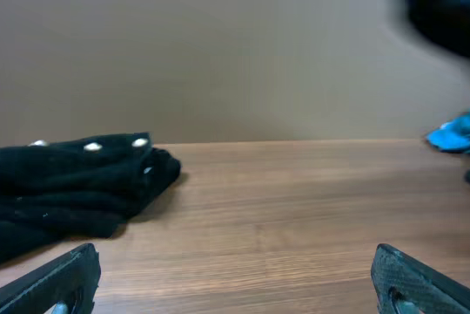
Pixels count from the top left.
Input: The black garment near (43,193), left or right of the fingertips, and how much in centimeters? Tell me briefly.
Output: About 24cm left, I think.
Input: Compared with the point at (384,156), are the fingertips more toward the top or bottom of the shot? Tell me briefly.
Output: The fingertips are closer to the bottom edge than the point at (384,156).
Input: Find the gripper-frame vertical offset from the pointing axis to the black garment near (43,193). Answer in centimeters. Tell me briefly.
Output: The gripper should go 12cm down.
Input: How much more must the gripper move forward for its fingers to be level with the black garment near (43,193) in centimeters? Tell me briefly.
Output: I'd say 22cm.
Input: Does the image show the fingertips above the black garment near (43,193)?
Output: No.
